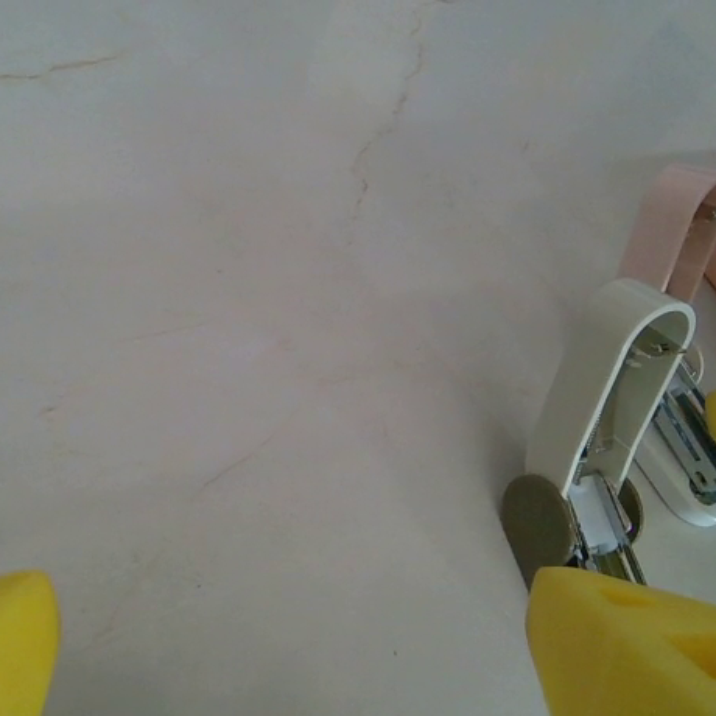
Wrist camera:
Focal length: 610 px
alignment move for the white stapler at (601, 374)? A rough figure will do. Right: 0.07 meters, up: 0.01 meters
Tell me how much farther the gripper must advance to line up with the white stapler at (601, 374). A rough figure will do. 0.06 meters
